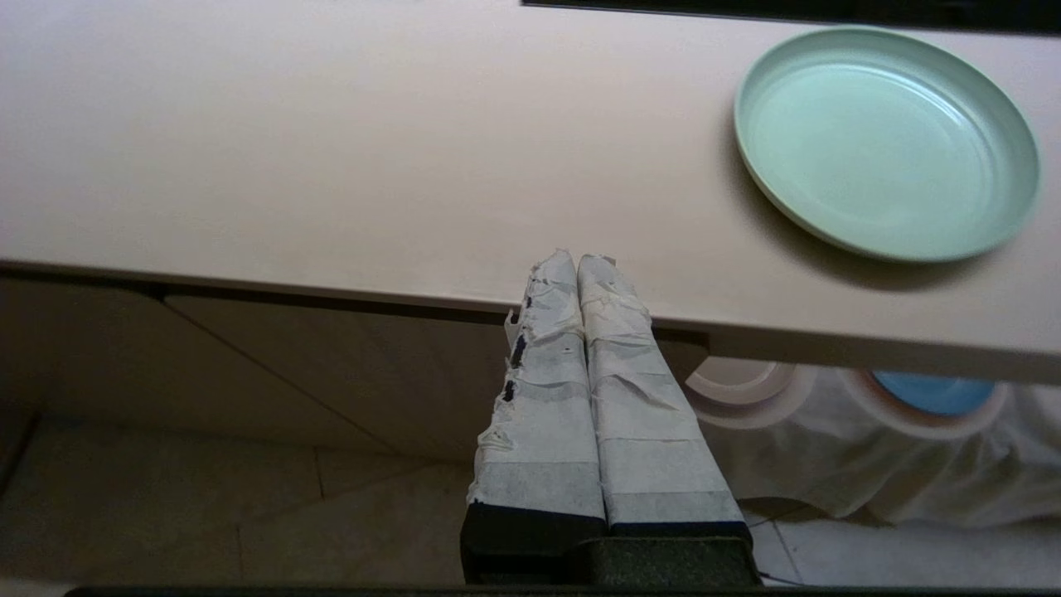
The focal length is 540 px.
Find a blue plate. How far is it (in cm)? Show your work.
Position in the image: (948, 396)
Opposite edges: (887, 391), (987, 400)
Size in the image = sqrt((987 - 887)^2 + (400 - 391)^2) = 100 px
Real size ≈ 13.4 cm
Depth = focal length * real size / size in the image = 540 * 13.4 / 100 = 72.4 cm
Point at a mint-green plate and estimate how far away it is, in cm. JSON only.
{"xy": [885, 139], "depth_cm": 37.1}
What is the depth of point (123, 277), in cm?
35.7
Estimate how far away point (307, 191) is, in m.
0.36
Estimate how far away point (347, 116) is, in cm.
38.6
